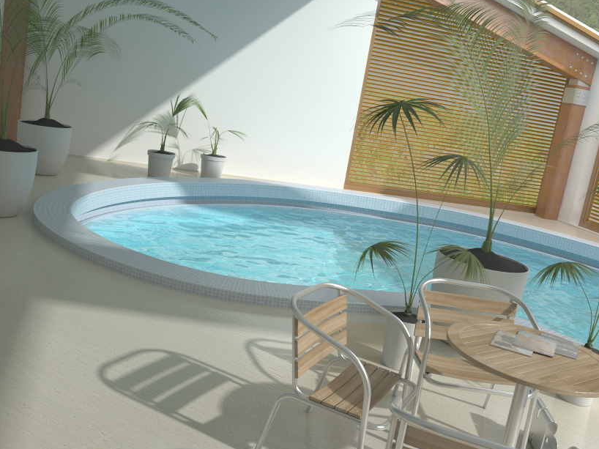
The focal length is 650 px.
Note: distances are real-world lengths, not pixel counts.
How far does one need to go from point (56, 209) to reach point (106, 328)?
9.02 feet

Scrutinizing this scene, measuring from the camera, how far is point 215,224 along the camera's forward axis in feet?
27.6

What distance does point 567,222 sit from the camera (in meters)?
12.2

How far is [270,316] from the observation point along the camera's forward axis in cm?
470

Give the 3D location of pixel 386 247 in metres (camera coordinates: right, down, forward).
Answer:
(0.58, 0.15, 4.38)

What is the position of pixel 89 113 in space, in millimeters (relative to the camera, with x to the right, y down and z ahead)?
(-3293, -1736, 10127)

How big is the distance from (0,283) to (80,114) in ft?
20.4

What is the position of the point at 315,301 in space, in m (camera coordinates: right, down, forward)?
(0.12, 0.59, 4.96)

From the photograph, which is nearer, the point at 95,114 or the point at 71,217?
the point at 71,217

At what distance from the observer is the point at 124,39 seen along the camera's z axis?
10.00 meters

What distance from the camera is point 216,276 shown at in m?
5.12

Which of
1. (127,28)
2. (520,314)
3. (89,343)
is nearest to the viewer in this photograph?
(89,343)

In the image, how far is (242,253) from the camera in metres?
7.22

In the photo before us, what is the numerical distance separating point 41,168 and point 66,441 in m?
6.11

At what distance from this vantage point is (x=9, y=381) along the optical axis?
3.17 meters

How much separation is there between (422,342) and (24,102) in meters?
7.72

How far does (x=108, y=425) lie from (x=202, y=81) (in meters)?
8.21

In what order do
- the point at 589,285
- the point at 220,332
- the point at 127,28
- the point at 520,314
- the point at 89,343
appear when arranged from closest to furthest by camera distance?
the point at 89,343
the point at 220,332
the point at 520,314
the point at 589,285
the point at 127,28

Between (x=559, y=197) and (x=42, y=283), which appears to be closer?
(x=42, y=283)

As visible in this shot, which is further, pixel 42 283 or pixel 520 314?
pixel 520 314

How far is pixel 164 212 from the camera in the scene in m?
8.60

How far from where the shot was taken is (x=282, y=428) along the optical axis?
10.5 feet

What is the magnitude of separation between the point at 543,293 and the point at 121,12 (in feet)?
23.9
